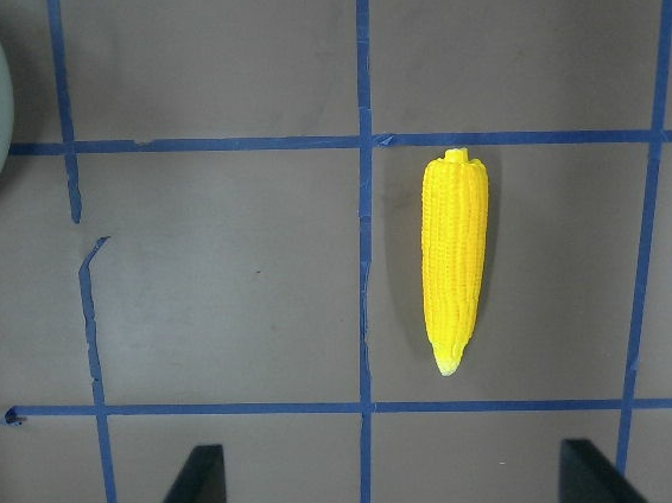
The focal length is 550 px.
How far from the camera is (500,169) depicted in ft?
1.47

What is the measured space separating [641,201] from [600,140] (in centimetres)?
6.3

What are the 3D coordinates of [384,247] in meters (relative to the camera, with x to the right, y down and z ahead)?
(0.041, -0.003, 0.466)

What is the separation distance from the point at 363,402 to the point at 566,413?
0.18 metres

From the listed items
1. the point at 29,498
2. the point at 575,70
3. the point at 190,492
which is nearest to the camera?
the point at 190,492

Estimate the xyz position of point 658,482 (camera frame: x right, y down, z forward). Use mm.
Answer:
(302, 217, 506)

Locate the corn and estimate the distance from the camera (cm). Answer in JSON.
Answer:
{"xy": [456, 261], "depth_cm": 42.1}

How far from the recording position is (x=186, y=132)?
17.72 inches

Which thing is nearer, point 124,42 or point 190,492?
point 190,492

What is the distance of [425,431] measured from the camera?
1.644ft

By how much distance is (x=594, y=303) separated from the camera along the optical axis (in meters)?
0.47

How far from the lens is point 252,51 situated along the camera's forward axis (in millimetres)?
435

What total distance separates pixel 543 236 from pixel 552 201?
3.1cm

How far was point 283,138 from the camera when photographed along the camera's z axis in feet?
1.47

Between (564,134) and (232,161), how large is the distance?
0.27m

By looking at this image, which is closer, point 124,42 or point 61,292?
point 124,42

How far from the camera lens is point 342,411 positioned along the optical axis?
0.50m

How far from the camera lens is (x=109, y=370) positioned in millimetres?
497
